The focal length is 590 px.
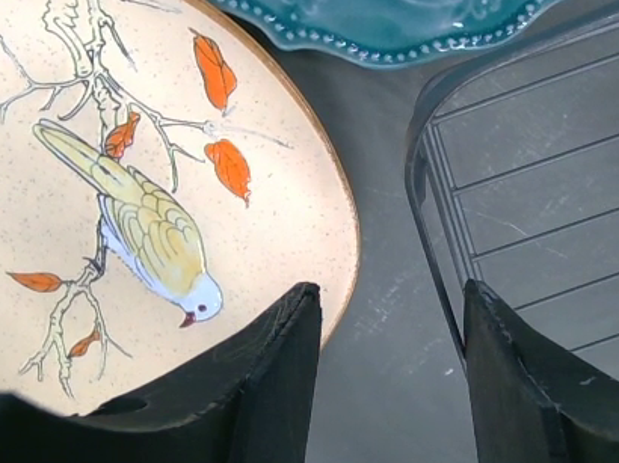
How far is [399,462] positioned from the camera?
306 millimetres

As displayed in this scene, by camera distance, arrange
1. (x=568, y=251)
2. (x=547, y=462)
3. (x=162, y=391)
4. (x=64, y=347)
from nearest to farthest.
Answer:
(x=547, y=462)
(x=162, y=391)
(x=568, y=251)
(x=64, y=347)

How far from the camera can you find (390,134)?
0.795ft

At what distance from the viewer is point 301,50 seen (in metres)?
0.232

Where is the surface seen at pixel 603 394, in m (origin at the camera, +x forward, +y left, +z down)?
(0.075, -0.039, 0.022)

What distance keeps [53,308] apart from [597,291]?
0.807 ft

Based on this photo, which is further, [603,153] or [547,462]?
[603,153]

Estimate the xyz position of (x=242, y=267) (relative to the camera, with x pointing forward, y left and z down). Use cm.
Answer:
(26.0, 2.8, 1.5)

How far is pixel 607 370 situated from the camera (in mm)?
277

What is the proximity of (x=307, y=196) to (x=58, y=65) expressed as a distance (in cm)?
10.5

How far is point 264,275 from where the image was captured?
0.848 ft

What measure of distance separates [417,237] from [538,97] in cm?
7.9

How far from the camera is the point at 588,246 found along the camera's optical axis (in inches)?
10.00

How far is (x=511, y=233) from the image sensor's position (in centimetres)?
25.4

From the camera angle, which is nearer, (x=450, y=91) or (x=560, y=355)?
(x=560, y=355)

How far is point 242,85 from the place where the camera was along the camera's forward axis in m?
0.224

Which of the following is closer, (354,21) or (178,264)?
(354,21)

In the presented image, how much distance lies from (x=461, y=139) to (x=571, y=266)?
81 mm

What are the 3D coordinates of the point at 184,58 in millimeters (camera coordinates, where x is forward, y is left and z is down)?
(224, 45, -64)

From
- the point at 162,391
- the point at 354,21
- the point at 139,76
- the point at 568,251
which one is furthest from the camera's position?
the point at 568,251

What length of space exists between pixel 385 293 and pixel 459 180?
2.47 inches

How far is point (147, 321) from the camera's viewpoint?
0.273 meters

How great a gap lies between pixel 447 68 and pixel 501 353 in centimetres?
16.2
